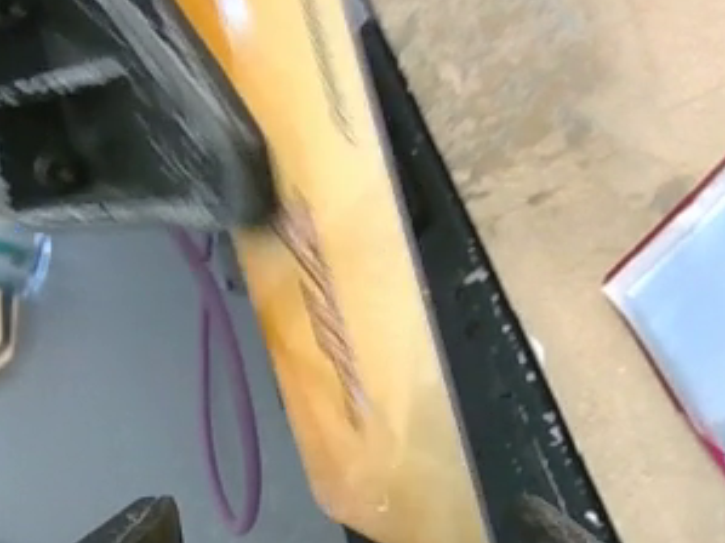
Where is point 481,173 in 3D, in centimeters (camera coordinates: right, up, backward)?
(4.7, 3.8, -39.1)

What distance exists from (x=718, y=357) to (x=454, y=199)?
0.15 meters

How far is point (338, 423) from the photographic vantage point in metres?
0.13

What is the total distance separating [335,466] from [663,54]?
9.70 inches

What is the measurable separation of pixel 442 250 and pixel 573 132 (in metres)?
0.07

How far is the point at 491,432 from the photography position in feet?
1.13

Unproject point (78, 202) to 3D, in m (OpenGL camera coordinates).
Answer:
(-0.049, 0.012, -0.168)

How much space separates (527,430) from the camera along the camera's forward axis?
0.33 metres

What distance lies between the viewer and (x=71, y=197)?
0.574 ft

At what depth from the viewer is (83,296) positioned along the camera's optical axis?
0.67 m

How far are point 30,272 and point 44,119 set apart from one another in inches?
23.92

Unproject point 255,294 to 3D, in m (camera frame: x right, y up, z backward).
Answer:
(-0.016, -0.004, -0.144)

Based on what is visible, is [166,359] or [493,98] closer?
[493,98]

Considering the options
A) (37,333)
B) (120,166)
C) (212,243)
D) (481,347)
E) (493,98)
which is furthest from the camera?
(37,333)

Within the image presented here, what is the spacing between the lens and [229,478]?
0.46 metres

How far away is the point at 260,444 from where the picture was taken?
0.45 metres

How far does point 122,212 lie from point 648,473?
0.20m

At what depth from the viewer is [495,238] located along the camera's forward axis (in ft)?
1.23

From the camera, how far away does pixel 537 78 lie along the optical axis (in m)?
0.38

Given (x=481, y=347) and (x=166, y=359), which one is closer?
(x=481, y=347)

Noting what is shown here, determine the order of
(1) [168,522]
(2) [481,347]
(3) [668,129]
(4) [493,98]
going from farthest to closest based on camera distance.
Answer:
(4) [493,98]
(2) [481,347]
(3) [668,129]
(1) [168,522]

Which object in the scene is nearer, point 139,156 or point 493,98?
point 139,156

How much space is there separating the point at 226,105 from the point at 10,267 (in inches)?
26.19
